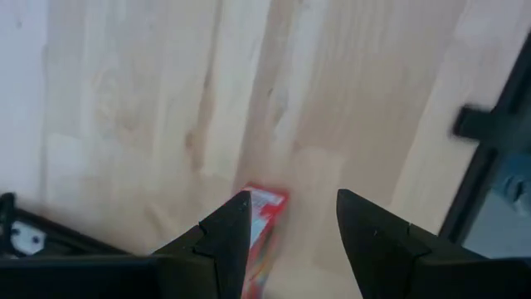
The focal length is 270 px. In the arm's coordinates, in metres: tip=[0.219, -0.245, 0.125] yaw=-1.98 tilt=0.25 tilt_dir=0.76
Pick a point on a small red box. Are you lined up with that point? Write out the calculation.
Small red box: at (265, 224)
Going straight down, the gripper lands at: (314, 137)
Gap right in the picture ≈ -0.032 m
Gap up in the picture ≈ -0.060 m
Picture right, in the arm's axes = (cos(yaw), sin(yaw)) = (cos(-1.98), sin(-1.98)) = (-0.398, -0.917)
Picture up, in the arm's axes = (-sin(yaw), cos(yaw)) = (0.917, -0.398)
Move = gap right × picture right + gap up × picture up = -0.032 × (-0.398, -0.917) + (-0.060) × (0.917, -0.398) = (-0.042, 0.053) m
Goal = tip + move = (0.219, -0.245) + (-0.042, 0.053) = (0.177, -0.192) m
Length of the move = √((-0.042)² + 0.053²) = 0.068 m
Lined up (within 0.02 m)? 0.068 ≥ 0.02, so no
